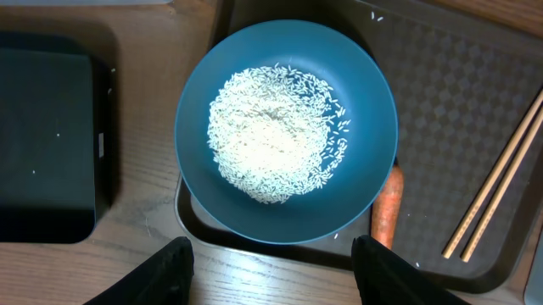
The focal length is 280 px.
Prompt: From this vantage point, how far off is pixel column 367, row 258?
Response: 8.2 centimetres from the camera.

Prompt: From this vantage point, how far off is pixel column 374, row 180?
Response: 27.1 centimetres from the camera.

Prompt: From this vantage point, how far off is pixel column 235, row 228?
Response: 26.1 centimetres from the camera.

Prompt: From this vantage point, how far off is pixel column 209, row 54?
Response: 23.4 centimetres from the camera.

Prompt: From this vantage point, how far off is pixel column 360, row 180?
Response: 28.3 centimetres from the camera.

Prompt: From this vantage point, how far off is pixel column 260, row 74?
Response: 27.9 centimetres from the camera.

